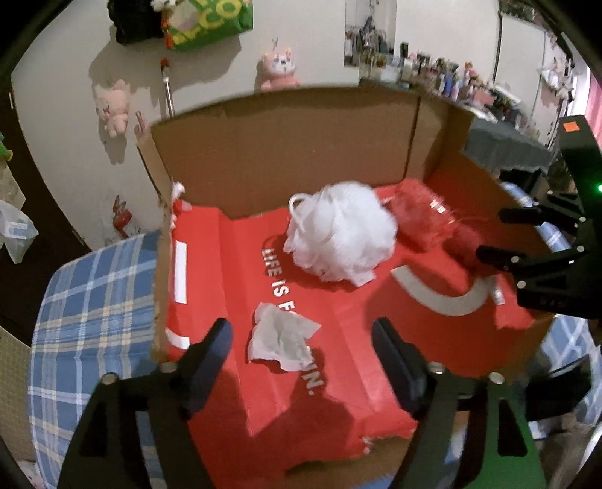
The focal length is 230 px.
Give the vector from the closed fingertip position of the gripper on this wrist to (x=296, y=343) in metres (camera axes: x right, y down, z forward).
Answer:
(-0.003, 0.024, 0.027)

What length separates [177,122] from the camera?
5.89 inches

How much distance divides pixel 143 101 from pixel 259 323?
112.3 cm

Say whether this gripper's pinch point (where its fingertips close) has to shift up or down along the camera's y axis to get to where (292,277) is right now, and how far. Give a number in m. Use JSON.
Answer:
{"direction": "up", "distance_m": 0.020}

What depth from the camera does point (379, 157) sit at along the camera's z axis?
0.248 meters

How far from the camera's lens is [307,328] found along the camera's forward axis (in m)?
0.169

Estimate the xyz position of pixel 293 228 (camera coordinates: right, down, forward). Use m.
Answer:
(-0.006, -0.025, 0.179)

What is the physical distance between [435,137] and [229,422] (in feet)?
1.220

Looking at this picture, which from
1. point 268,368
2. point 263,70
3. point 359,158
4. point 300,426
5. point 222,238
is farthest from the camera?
point 263,70

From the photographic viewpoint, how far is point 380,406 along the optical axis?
0.137 metres

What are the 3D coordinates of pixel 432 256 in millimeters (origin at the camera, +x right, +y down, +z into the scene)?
(140, -5, 220)

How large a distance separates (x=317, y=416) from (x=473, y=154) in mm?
864

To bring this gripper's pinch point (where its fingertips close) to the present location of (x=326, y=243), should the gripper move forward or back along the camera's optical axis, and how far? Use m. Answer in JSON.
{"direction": "forward", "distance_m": 0.032}

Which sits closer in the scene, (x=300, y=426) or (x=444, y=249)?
(x=300, y=426)

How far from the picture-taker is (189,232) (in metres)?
0.195

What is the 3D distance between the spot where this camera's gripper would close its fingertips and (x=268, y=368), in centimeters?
5.8

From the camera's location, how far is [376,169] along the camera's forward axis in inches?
10.23

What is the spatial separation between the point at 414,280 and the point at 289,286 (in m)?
0.118

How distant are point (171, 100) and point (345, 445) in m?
1.109

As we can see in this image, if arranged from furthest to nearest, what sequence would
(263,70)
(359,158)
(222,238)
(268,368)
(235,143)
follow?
1. (263,70)
2. (359,158)
3. (222,238)
4. (235,143)
5. (268,368)

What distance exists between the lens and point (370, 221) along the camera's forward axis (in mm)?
170

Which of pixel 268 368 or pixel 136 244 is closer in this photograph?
pixel 268 368

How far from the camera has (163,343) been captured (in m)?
0.111

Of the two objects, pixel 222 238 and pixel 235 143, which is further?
pixel 222 238

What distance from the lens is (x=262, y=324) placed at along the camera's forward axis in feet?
0.534

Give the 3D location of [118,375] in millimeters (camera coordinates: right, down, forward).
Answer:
(-168, 105, 142)

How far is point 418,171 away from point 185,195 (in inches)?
11.74
